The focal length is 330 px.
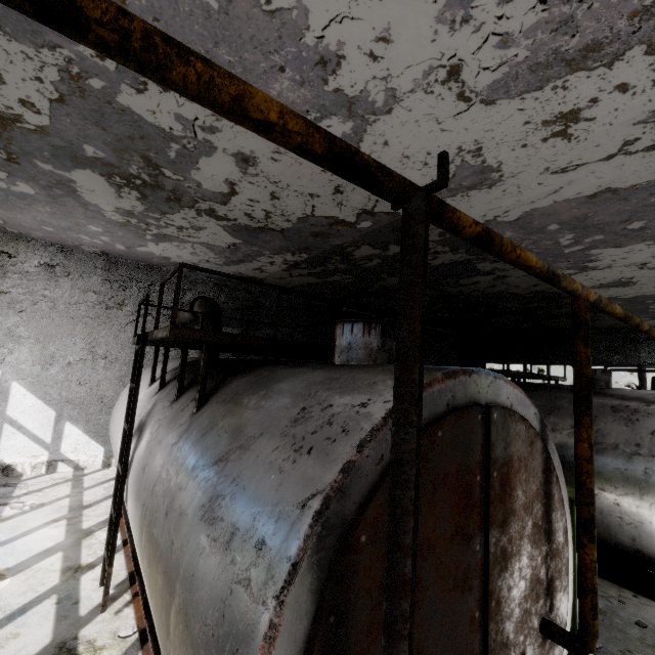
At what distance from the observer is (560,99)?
12.3ft

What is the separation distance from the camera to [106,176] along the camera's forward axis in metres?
6.11

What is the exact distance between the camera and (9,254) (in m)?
9.55

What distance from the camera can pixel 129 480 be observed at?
177 inches

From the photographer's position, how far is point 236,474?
7.62 feet

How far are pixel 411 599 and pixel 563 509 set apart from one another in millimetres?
2939

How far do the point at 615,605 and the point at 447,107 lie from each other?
8.44 m

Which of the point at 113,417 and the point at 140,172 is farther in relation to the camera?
the point at 113,417

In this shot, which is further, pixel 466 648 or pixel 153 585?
pixel 153 585

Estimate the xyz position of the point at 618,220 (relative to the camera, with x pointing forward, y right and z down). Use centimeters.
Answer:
(629, 559, -205)

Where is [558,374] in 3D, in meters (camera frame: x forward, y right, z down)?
(27.77, 19.57, 3.95)

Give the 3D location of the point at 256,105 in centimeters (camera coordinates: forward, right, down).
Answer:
(108, -23, -73)

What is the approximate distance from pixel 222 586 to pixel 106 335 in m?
11.3

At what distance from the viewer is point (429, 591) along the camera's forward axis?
78.6 inches

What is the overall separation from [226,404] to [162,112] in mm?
4012

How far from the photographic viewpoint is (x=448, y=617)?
209 centimetres

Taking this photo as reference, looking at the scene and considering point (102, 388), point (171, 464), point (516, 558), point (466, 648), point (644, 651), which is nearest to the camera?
point (466, 648)

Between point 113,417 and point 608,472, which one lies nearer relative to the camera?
point 608,472

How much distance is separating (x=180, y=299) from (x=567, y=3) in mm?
12187

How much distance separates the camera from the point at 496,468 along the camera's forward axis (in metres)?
2.54

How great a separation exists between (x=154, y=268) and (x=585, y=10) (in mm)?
12321

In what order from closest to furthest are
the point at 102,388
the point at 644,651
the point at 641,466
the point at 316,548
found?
the point at 316,548 → the point at 644,651 → the point at 641,466 → the point at 102,388

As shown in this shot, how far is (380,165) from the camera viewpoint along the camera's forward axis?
1407 millimetres
